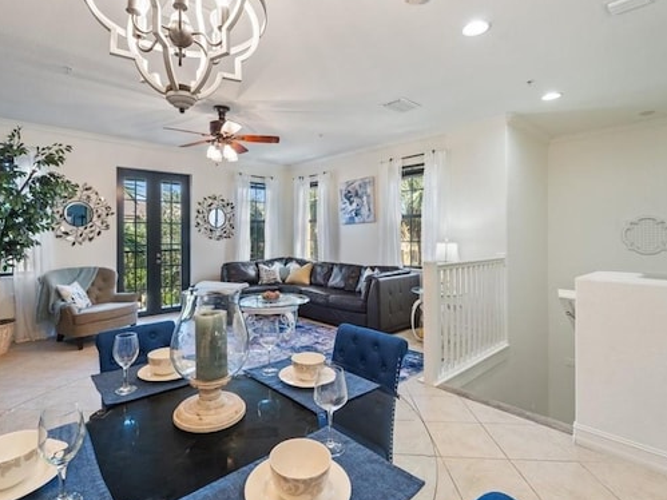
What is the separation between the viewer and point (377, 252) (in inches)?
235

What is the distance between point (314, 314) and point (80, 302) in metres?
3.11

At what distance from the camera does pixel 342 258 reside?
256 inches

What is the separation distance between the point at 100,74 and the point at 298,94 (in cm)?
179

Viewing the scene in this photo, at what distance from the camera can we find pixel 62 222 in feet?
15.3

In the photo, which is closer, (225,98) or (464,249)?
(225,98)

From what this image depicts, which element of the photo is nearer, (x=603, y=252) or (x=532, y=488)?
(x=532, y=488)

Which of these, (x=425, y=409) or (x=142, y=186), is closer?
(x=425, y=409)

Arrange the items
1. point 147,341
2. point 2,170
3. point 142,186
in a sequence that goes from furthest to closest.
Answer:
1. point 142,186
2. point 2,170
3. point 147,341

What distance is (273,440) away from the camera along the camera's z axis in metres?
1.08

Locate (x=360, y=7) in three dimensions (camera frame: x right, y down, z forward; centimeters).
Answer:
(16, -150, 221)

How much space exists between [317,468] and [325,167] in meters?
6.20

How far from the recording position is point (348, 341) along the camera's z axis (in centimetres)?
200

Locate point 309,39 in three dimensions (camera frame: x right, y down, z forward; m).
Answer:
(-0.18, -1.52, 2.56)

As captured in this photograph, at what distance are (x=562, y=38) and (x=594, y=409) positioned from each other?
2.55m

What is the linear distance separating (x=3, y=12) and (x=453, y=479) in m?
3.90

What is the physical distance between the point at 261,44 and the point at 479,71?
1.89m

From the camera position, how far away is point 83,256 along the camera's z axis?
16.0ft

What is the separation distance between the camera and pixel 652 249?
453 centimetres

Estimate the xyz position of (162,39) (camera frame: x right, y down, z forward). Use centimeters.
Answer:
(-69, -85, 139)

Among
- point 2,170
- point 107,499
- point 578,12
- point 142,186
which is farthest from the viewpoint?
point 142,186

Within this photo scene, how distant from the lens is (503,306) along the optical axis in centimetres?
429

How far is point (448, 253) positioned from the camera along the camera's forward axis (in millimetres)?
4613
